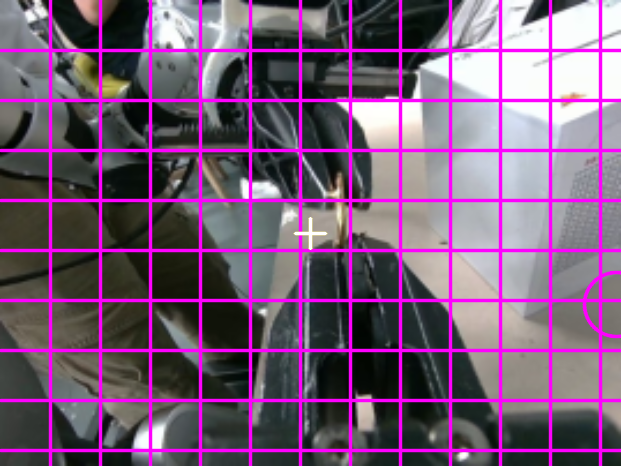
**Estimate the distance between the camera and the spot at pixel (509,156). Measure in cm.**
It's 20.6 centimeters away.

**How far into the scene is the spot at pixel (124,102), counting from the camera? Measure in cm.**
Somewhere near 29.5 centimeters.

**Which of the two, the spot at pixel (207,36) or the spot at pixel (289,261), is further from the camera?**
The spot at pixel (289,261), by depth.

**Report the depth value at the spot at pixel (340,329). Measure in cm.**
Estimated at 6.4 centimeters.

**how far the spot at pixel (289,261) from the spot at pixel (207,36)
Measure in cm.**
That's roughly 19.1 centimeters.

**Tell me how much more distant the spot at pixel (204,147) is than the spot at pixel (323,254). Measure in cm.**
The gap is 7.3 centimeters.

